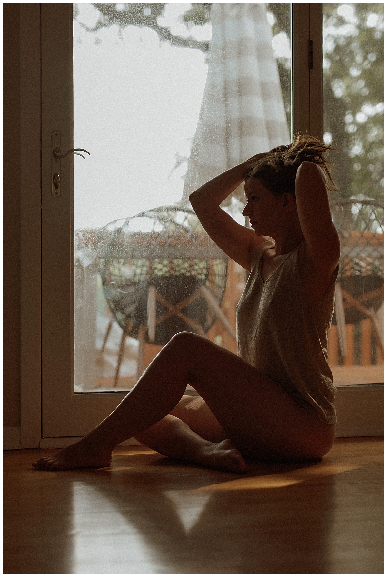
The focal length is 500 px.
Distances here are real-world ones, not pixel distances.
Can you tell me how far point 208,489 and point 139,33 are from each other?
1.74 meters

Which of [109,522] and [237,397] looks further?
[237,397]

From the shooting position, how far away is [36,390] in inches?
76.7

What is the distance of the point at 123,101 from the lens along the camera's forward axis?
2.06m

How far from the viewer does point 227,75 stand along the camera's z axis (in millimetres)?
2104

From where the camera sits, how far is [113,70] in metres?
2.04

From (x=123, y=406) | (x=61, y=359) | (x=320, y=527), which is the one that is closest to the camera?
(x=320, y=527)

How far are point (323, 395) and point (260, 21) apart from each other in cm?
155

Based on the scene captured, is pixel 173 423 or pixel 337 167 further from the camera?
pixel 337 167

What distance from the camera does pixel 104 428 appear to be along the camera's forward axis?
1.47m

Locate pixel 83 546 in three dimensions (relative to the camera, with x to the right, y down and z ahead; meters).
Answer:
(-0.20, 0.47, 0.93)

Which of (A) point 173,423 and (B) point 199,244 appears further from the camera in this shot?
(B) point 199,244

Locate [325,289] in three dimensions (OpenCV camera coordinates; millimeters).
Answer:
(397, 4, 1522)

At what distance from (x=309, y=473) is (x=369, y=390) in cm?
81

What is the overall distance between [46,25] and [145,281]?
1.08m

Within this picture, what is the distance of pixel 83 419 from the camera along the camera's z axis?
6.54ft

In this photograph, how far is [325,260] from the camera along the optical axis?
146cm

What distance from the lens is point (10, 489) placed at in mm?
1341

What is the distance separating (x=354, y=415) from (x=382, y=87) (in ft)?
4.70

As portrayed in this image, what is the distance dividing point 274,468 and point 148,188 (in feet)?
3.87

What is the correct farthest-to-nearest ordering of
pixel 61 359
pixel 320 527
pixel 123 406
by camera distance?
1. pixel 61 359
2. pixel 123 406
3. pixel 320 527

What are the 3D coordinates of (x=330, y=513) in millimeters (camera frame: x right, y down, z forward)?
(302, 498, 1114)

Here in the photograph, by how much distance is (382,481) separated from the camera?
1.40 meters
